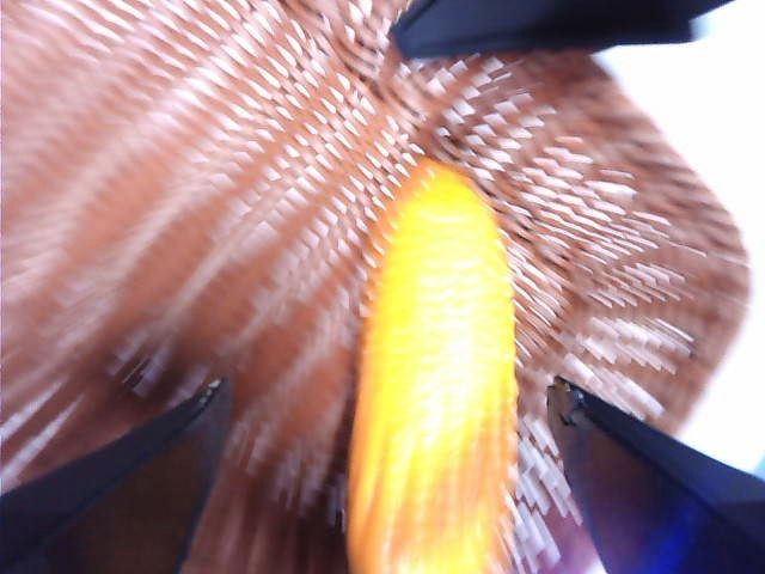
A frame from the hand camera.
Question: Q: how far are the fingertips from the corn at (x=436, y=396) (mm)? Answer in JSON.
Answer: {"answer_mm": 13}

